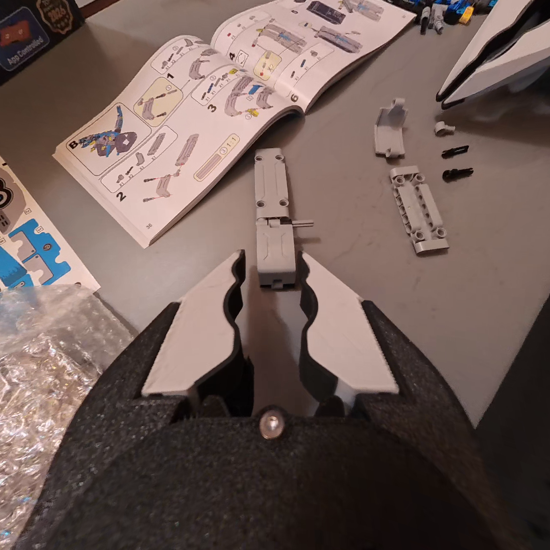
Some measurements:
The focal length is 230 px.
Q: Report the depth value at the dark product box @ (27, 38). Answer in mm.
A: 216
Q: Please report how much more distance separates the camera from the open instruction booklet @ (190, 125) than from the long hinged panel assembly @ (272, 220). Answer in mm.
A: 30
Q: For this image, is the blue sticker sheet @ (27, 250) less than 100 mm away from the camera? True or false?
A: False
